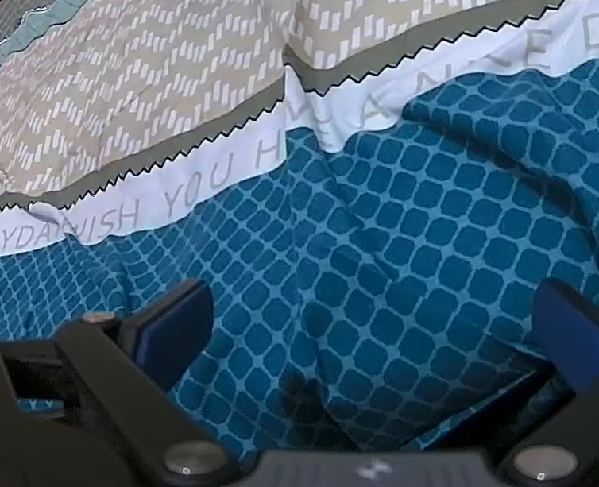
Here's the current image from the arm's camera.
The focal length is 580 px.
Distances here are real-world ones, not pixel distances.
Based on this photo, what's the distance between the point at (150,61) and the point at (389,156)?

Close to 9.3 inches.

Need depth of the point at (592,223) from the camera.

Maybe 5.8 inches.

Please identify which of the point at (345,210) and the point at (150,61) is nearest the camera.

The closer one is the point at (345,210).

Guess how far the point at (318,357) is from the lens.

Maybe 7.6 inches.

